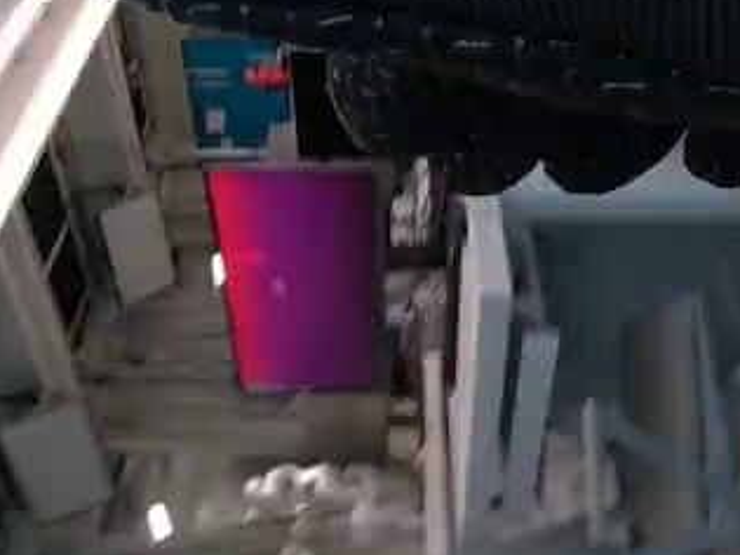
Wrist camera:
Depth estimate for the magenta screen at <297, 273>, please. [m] Estimated at 1.898 meters.
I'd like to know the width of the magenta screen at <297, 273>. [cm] My estimate is 31.9 centimeters.
